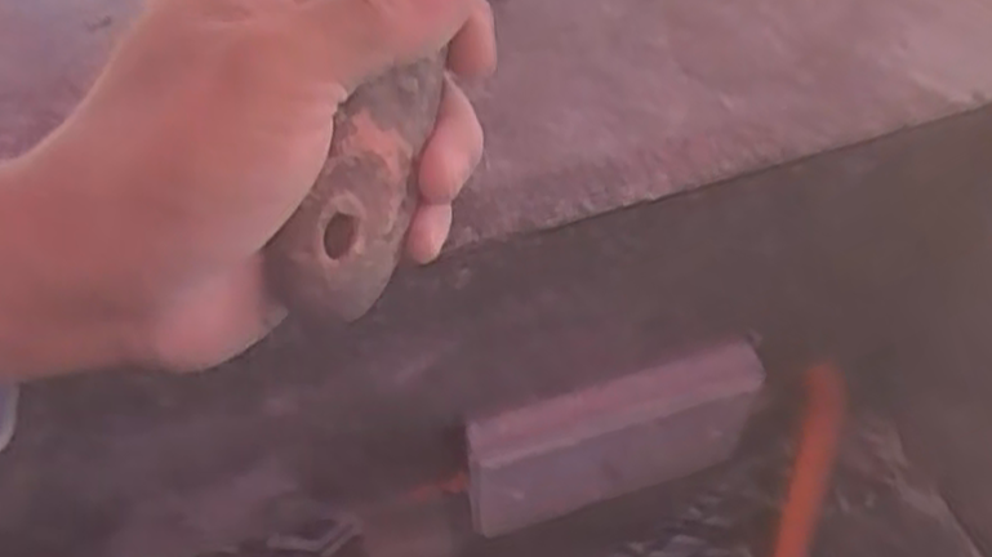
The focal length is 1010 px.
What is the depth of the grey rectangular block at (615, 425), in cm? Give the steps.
Opposite edges: (469, 476), (762, 386)
Real size ≈ 11.9 cm
Size in the image = sqrt((762 - 469)^2 + (476 - 386)^2) = 307 px
Depth = focal length * real size / size in the image = 1010 * 11.9 / 307 = 39.1 cm
